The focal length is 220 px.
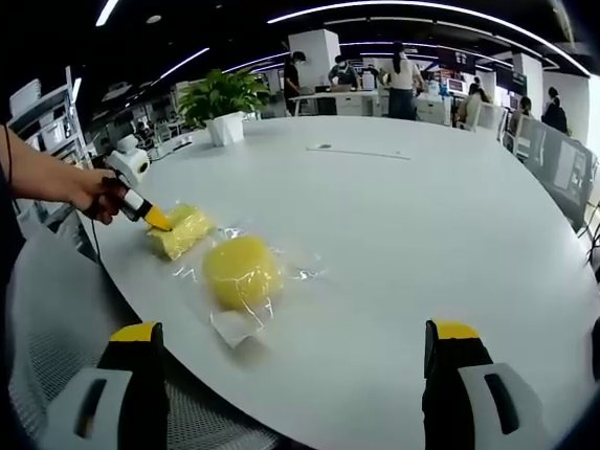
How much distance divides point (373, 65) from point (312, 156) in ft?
20.584

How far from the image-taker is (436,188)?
365 mm

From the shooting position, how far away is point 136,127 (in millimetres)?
4448

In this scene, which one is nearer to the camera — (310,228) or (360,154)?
(310,228)

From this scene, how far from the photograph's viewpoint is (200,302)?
8.56 inches

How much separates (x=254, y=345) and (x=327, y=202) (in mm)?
254

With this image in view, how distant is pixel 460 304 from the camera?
0.169 meters

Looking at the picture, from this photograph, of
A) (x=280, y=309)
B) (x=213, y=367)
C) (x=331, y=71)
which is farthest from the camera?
(x=331, y=71)

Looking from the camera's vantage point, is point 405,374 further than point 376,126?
No

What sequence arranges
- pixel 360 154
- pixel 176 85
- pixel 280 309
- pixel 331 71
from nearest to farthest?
pixel 280 309, pixel 360 154, pixel 331 71, pixel 176 85

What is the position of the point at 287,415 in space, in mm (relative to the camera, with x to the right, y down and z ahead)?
(-8, 140, 117)

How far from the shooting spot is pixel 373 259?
0.801 feet

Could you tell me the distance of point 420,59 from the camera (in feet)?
13.209

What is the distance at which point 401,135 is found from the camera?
0.714m

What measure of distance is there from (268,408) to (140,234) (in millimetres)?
397

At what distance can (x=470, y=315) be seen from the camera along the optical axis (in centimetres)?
15.5

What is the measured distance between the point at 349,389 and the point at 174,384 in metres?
0.158

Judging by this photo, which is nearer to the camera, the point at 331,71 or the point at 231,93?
the point at 231,93

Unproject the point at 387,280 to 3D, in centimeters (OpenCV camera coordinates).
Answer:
(9.3, 5.8, 21.4)

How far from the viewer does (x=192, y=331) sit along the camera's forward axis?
186 millimetres

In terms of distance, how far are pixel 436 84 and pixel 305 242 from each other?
5.859 m

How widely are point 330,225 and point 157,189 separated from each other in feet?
1.790

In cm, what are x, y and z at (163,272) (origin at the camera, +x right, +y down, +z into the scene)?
(-19.0, 6.6, 26.3)
